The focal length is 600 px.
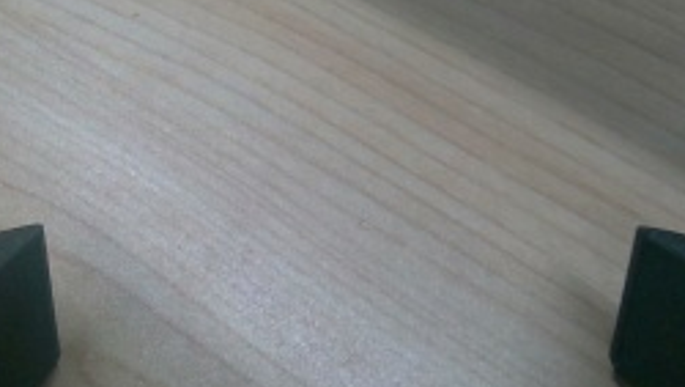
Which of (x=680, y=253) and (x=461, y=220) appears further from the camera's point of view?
(x=461, y=220)

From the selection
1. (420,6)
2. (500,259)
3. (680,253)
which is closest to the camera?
(680,253)

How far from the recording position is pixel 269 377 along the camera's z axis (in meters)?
0.080

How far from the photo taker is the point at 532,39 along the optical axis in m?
0.113

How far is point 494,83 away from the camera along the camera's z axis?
0.107m

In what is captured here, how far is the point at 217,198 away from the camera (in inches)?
3.62

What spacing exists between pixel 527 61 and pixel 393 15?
26 mm

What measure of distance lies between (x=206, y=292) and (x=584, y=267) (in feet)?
0.183

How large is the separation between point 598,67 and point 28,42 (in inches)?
4.02

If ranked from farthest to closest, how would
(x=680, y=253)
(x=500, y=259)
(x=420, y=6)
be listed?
(x=420, y=6), (x=500, y=259), (x=680, y=253)

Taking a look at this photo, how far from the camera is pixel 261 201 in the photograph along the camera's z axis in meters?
0.092

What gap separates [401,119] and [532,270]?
3.2 cm

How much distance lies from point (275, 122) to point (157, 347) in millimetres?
41

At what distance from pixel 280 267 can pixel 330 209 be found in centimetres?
1.2

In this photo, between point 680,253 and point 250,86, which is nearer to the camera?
point 680,253

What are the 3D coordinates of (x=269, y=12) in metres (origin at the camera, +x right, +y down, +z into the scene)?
(-0.014, -0.034, 0.111)

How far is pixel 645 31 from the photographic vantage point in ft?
0.380

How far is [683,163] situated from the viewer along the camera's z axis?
4.03 inches

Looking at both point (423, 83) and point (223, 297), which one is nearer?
point (223, 297)

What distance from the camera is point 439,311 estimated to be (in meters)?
0.087

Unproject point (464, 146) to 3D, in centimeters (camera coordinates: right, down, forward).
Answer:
(2.0, -0.8, 10.0)

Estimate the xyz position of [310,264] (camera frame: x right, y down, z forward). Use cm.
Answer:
(-0.5, 1.1, 8.8)

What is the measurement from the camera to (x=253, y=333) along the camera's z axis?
0.271 ft
